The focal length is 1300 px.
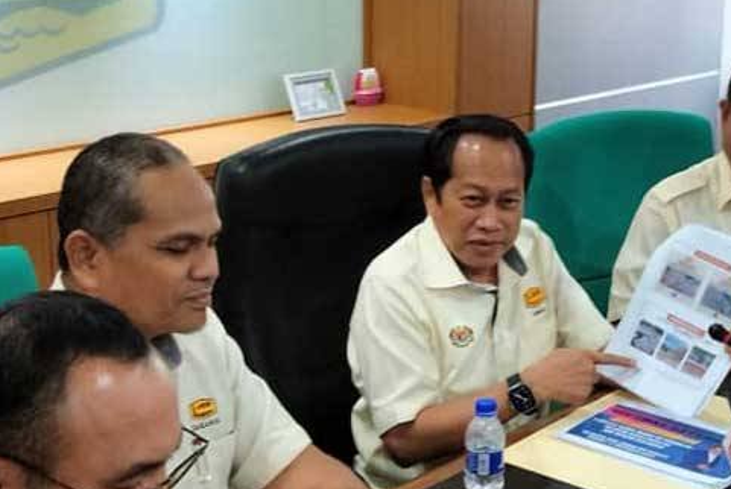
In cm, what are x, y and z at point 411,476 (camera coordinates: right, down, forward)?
(8, 39, 219)

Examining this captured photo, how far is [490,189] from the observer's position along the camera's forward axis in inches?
86.1

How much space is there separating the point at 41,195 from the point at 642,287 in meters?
1.67

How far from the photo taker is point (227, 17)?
4.07 meters

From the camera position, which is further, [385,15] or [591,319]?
[385,15]

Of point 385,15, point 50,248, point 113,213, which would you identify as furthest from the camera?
point 385,15

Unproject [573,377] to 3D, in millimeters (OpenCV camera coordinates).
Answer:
(342, 219, 2124)

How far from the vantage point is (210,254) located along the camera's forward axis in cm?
181

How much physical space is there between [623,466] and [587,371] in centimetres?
26

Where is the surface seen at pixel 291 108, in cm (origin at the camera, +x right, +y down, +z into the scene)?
(-24, -44, 429)

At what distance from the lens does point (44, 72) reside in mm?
3644

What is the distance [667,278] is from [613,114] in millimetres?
873

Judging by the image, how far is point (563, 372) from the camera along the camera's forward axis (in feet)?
6.97

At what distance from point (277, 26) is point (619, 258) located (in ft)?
6.15

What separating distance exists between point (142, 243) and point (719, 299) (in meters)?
0.95

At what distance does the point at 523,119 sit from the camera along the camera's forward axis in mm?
4543

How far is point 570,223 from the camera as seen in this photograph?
287 centimetres

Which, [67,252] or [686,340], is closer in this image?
[67,252]

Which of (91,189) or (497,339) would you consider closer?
(91,189)

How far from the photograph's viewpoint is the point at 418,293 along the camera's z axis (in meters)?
2.20

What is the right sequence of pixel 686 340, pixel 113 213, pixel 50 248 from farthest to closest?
pixel 50 248 > pixel 686 340 > pixel 113 213

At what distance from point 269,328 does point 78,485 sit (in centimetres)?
107

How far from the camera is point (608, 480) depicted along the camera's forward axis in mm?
1861
